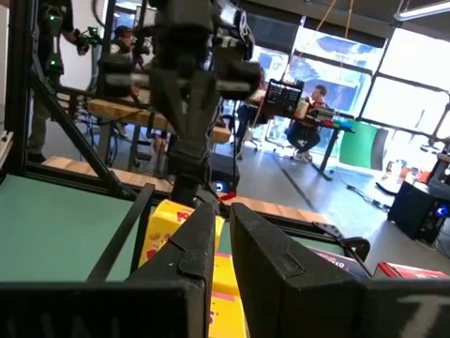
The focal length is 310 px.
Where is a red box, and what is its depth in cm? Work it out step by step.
Location: (389, 270)
Edges: (376, 269), (439, 271)
Apparent size = √((439 − 376)² + (271 − 269)²) = 63 px
Actual size ≈ 6.6 cm
Depth = focal length × actual size ÷ apparent size = 310 × 6.6 ÷ 63 = 32.5 cm
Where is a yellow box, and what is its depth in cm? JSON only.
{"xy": [172, 212], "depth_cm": 31.4}
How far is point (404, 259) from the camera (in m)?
2.410
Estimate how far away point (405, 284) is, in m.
0.035
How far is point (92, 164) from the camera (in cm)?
61.7
